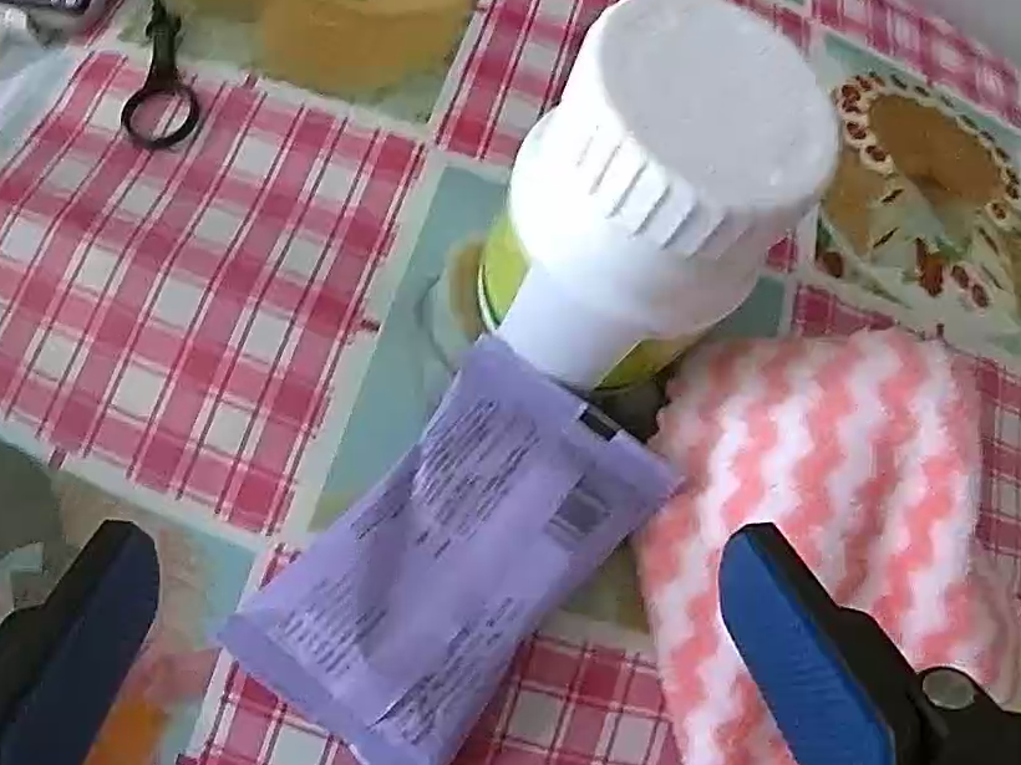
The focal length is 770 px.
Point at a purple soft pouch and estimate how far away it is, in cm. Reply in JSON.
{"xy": [391, 628], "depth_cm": 16.1}
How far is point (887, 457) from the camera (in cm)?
15.6
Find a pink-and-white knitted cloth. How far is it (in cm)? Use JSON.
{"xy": [848, 443], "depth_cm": 15.9}
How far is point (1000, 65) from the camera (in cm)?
27.7
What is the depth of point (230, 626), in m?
0.164
